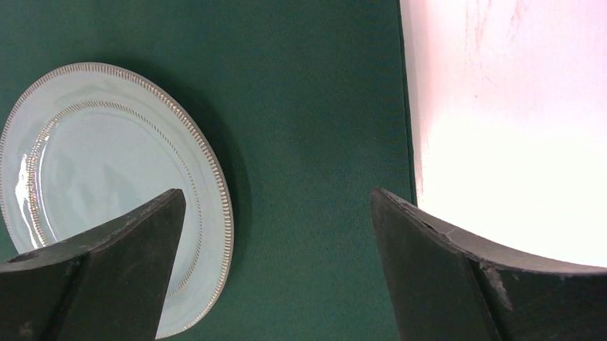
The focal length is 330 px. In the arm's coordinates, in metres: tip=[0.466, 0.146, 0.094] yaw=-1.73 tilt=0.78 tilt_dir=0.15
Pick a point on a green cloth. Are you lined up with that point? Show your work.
Green cloth: pixel (267, 45)
Where the gripper would land, going straight down: (308, 166)
Gap right in the picture ≈ -0.027 m
Gap up in the picture ≈ 0.078 m
Picture right, in the arm's axes = (cos(yaw), sin(yaw)) = (cos(-1.73), sin(-1.73)) = (-0.159, -0.987)
Picture up, in the arm's axes = (-sin(yaw), cos(yaw)) = (0.987, -0.159)
Move = gap right × picture right + gap up × picture up = -0.027 × (-0.159, -0.987) + 0.078 × (0.987, -0.159) = (0.081, 0.014) m
New position = tip + move = (0.466, 0.146) + (0.081, 0.014) = (0.547, 0.160) m
Distance to move = √(0.081² + 0.014²) = 0.082 m
Lined up (within 0.02 m)? 0.082 ≥ 0.02, so no
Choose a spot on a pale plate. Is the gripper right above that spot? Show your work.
Pale plate: pixel (103, 144)
Where the gripper would land, going straight down: (308, 166)
Gap right in the picture ≈ -0.162 m
Gap up in the picture ≈ 0.010 m
Picture right, in the arm's axes = (cos(yaw), sin(yaw)) = (cos(-1.73), sin(-1.73)) = (-0.159, -0.987)
Picture up, in the arm's axes = (-sin(yaw), cos(yaw)) = (0.987, -0.159)
Move = gap right × picture right + gap up × picture up = -0.162 × (-0.159, -0.987) + 0.010 × (0.987, -0.159) = (0.036, 0.158) m
New position = tip + move = (0.466, 0.146) + (0.036, 0.158) = (0.502, 0.304) m
Distance to move = √(0.036² + 0.158²) = 0.162 m
Lined up (within 0.02 m)? 0.162 ≥ 0.02, so no
